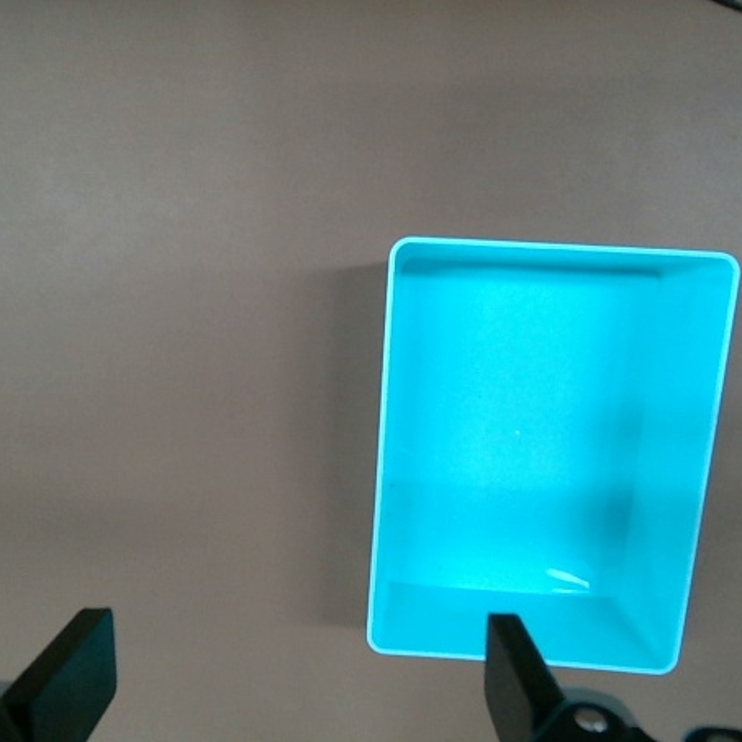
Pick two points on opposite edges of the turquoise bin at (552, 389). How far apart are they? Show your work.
Physical span ≈ 25.7 cm
Opposite edges: (381, 444), (708, 463)
Span in pixels = √((708 - 381)² + (463 - 444)²) = 328 px
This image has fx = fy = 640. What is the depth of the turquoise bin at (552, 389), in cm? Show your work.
Depth = focal length × physical span / span in pixels = 640 × 25.7 / 328 = 50.1 cm
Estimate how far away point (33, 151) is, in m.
0.541
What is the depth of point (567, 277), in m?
0.530
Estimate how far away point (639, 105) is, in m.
0.505
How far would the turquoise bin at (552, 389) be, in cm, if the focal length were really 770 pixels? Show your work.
Depth = focal length × physical span / span in pixels = 770 × 25.7 / 328 = 60.3 cm
